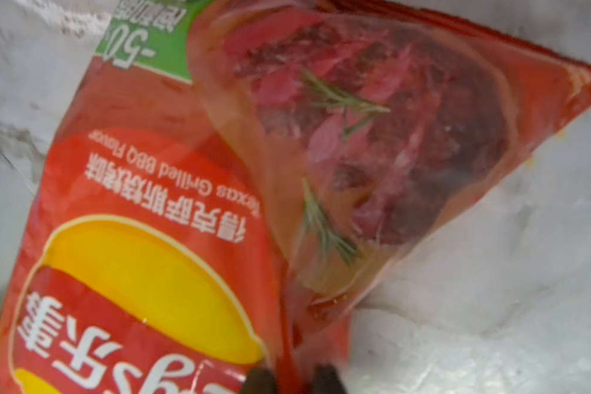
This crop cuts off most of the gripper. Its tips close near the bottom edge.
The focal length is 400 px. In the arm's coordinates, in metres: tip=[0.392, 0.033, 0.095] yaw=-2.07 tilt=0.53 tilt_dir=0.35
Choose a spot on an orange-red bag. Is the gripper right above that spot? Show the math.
Orange-red bag: at (164, 229)
Spot straight below the gripper: (295, 385)
Error right in the image ≈ -0.029 m
Error up in the image ≈ 0.034 m
Image right, in the arm's axes = (cos(yaw), sin(yaw)) = (cos(-2.07), sin(-2.07)) = (-0.479, -0.878)
Image up, in the arm's axes = (-sin(yaw), cos(yaw)) = (0.878, -0.479)
Move = error right × image right + error up × image up = -0.029 × (-0.479, -0.878) + 0.034 × (0.878, -0.479) = (0.044, 0.009) m
New position = tip + move = (0.392, 0.033) + (0.044, 0.009) = (0.436, 0.042) m
Length of the move = √(0.044² + 0.009²) = 0.045 m
Lined up (within 0.02 m)? 0.045 ≥ 0.02, so no
